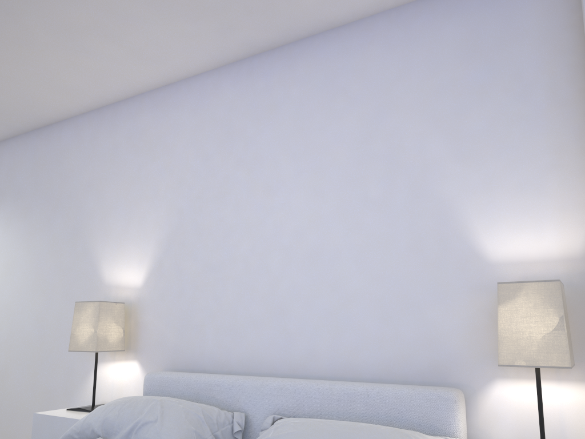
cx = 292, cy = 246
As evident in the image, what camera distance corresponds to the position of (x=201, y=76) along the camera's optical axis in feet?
9.63

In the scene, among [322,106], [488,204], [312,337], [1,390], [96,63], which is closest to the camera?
[488,204]

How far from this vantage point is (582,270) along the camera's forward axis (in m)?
1.80

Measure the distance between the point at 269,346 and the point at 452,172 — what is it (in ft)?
3.77

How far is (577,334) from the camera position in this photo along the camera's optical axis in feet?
5.82

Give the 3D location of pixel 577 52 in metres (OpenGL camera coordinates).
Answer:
(1.08, 0.73, -1.91)

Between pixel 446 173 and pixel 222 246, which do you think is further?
pixel 222 246

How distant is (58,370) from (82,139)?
1.53m

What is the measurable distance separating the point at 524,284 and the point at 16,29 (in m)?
2.60

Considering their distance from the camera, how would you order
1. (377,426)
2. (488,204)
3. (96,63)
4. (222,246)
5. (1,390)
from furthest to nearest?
(1,390) → (96,63) → (222,246) → (488,204) → (377,426)

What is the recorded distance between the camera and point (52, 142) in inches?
143

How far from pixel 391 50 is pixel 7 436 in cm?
339

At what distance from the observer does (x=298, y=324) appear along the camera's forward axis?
2.36 m

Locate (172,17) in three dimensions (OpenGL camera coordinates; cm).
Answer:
(-57, 110, -242)

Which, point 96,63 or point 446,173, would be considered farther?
point 96,63

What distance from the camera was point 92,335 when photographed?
106 inches

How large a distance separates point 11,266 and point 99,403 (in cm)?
137

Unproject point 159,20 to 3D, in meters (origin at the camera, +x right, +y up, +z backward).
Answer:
(-0.64, 1.09, -2.44)

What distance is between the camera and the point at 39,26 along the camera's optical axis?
8.18ft

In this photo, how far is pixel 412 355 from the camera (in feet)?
6.77

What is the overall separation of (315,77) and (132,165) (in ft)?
4.31

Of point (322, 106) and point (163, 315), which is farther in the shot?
point (163, 315)

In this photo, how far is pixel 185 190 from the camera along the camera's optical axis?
287 cm
